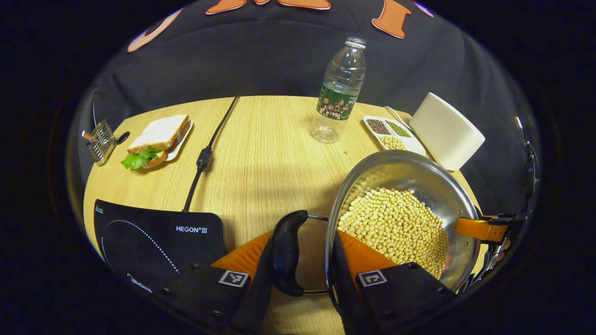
Based on this photo, what's the distance between the surface at (x=224, y=191) and the surface at (x=365, y=219)?
A: 10.0 cm
B: 18.6 cm
Answer: B
camera to the pot at (x=405, y=195) distance pls
A: 29.9 cm
B: 20.1 cm
Answer: B
please estimate depth for the black handle at (x=286, y=251)
A: 44.6 cm
B: 21.3 cm
C: 10.1 cm
D: 93.5 cm
Answer: C
how far between the wooden table at (x=263, y=151) and the pot at (x=405, y=195)
A: 24.3 cm
B: 53.3 cm
Answer: A
What's the camera depth reading for the wooden table at (x=263, y=151)?
A: 24.8 cm
B: 12.3 cm
Answer: A
Where along the depth axis is the surface at (x=229, y=84), counting from the camera?
A: 37.2 cm
B: 57.8 cm
Answer: A
For my depth test, please say which of the surface at (x=367, y=127) and the surface at (x=224, y=191) is the farther object.
A: the surface at (x=367, y=127)
B: the surface at (x=224, y=191)
Answer: A
Looking at this photo, what's the depth of the surface at (x=392, y=75)?
A: 41.6 cm
B: 73.1 cm
Answer: A
